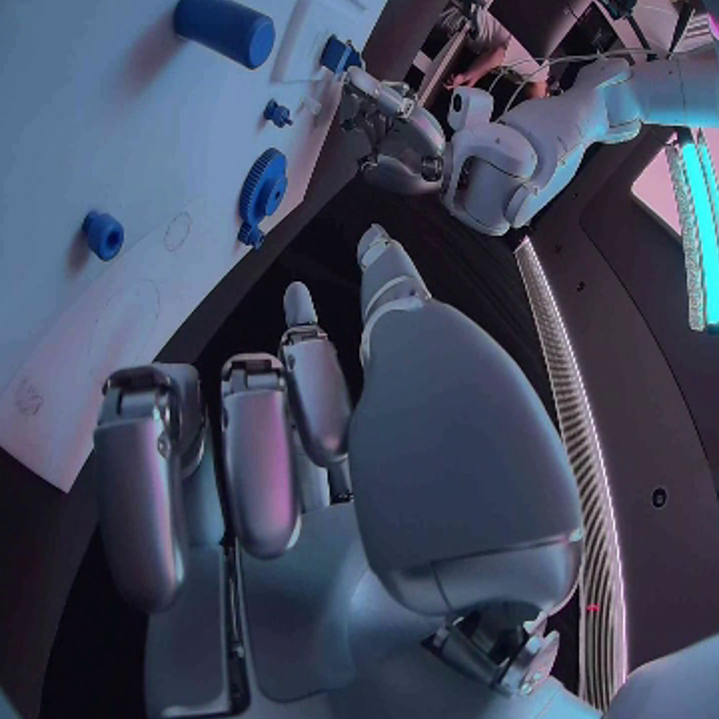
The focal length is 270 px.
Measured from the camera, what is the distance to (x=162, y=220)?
12.5 centimetres

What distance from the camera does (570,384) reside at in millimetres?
1513

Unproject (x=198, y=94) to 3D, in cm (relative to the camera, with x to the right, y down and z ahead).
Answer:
(-8.3, -10.5, 9.6)

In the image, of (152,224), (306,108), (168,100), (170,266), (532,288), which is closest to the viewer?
(168,100)

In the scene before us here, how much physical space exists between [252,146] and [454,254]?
1526 mm

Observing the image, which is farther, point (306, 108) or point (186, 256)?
point (306, 108)

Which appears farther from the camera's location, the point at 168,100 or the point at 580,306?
the point at 580,306

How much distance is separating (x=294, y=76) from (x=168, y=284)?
15.1 cm

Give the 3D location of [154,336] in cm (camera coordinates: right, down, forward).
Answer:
(-15.6, -1.2, 17.2)

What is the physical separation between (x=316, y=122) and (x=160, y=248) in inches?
8.38

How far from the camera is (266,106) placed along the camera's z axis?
15.7cm

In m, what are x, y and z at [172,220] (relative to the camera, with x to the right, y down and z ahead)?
(-0.115, -0.066, 0.134)

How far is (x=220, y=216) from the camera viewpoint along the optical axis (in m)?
0.186

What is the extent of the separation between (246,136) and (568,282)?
94.96 inches

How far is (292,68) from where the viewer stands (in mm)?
143

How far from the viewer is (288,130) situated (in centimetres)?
21.0

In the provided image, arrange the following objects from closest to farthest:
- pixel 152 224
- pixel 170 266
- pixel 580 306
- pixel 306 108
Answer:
pixel 152 224
pixel 170 266
pixel 306 108
pixel 580 306

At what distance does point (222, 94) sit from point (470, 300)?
57.05 inches

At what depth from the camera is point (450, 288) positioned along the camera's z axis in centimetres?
130.6

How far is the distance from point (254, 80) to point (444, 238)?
1.570 meters

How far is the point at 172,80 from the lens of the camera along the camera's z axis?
0.249ft

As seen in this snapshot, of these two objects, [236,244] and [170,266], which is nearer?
[170,266]

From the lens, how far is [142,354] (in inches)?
6.47
